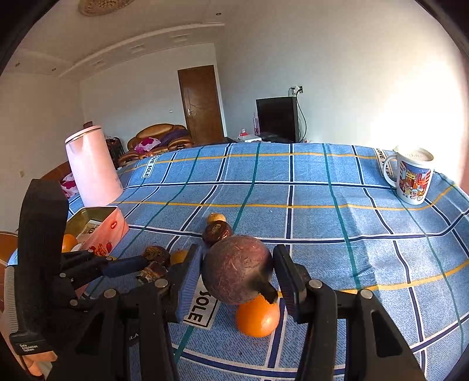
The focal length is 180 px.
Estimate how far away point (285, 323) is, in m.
0.13
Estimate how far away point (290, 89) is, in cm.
146.6
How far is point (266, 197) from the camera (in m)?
0.32
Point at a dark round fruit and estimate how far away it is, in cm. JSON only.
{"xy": [238, 265], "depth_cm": 9.9}
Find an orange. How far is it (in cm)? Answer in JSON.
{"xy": [258, 318], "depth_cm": 11.5}
